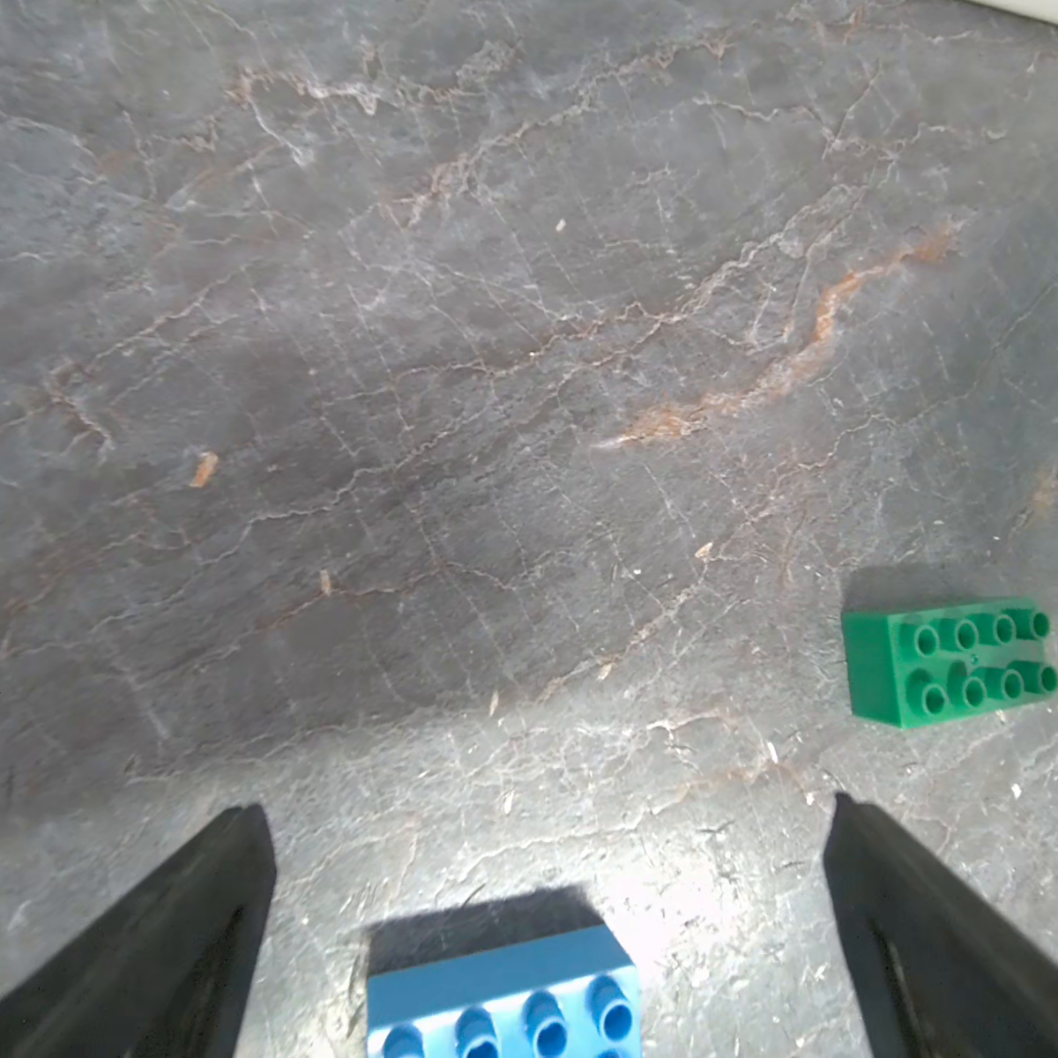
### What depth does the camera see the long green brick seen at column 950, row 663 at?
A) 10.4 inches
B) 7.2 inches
B)

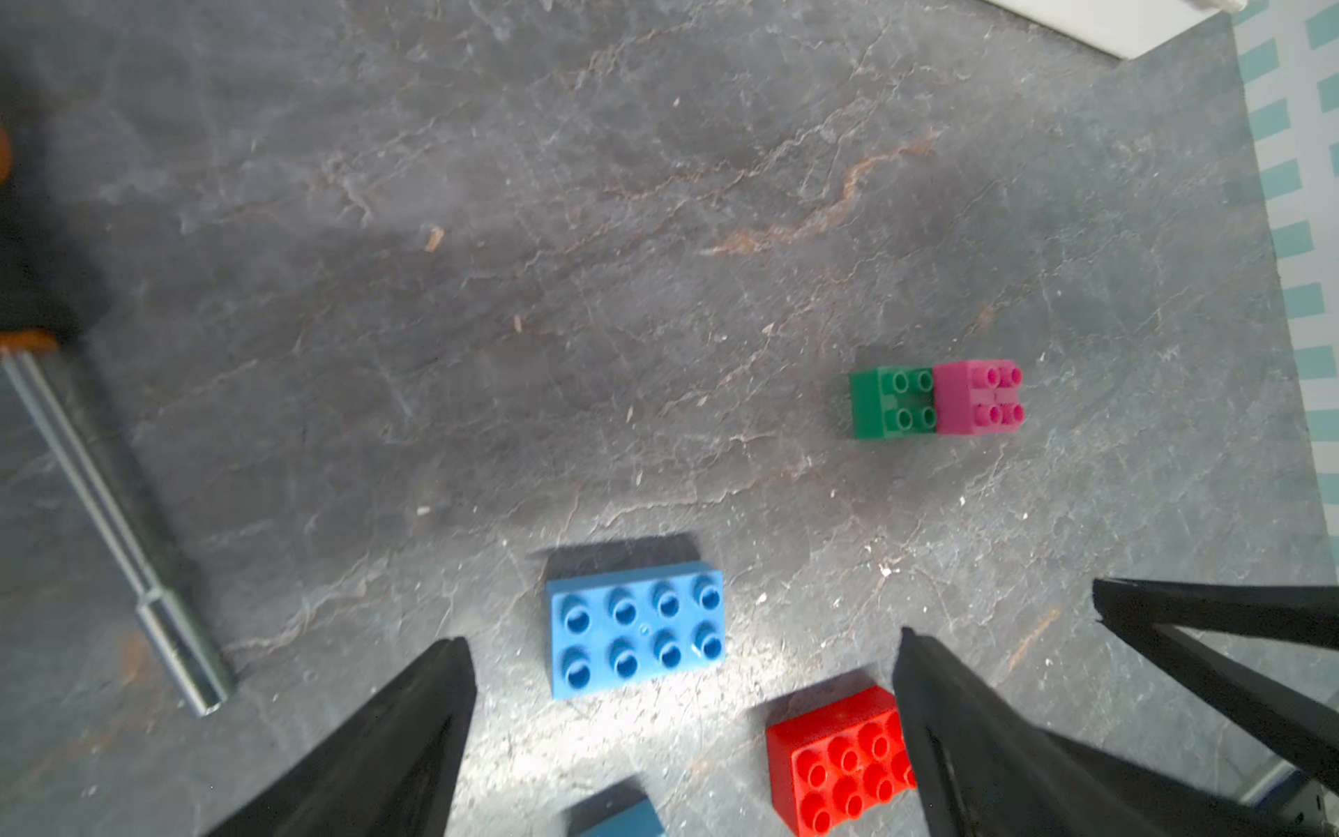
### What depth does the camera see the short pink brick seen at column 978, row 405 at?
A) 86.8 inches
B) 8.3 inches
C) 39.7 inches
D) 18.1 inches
B)

